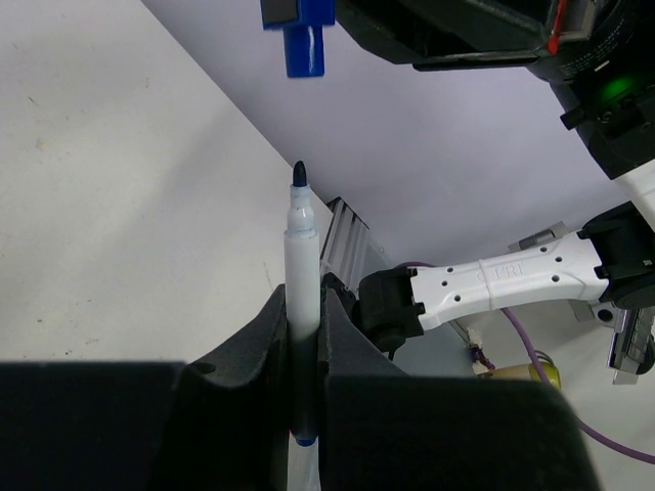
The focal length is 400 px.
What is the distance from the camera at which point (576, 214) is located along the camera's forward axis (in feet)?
2.24

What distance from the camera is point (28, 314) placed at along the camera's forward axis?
0.30 metres

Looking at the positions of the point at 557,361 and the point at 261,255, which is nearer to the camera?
the point at 261,255

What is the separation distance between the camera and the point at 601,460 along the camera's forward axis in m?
1.29

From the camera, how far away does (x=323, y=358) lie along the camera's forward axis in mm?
83

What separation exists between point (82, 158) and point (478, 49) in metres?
0.39

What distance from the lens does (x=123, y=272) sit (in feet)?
1.21

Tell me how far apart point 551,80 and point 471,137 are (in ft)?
1.42

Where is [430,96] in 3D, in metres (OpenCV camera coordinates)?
(0.157, -0.228, 0.601)

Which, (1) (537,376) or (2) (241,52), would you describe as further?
(1) (537,376)

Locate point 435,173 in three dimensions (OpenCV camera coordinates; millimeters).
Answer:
(187, -128, 683)

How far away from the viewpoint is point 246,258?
503 millimetres

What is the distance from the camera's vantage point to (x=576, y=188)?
651mm

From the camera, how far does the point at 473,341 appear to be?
3.198ft

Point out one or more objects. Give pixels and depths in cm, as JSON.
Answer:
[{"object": "thin dark blue pen", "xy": [302, 261], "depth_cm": 10.0}, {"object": "dark blue cap", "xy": [304, 46], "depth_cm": 8.7}]

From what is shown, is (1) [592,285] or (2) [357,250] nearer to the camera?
(1) [592,285]

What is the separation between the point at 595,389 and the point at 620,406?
4.26 inches

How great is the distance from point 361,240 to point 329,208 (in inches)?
3.41
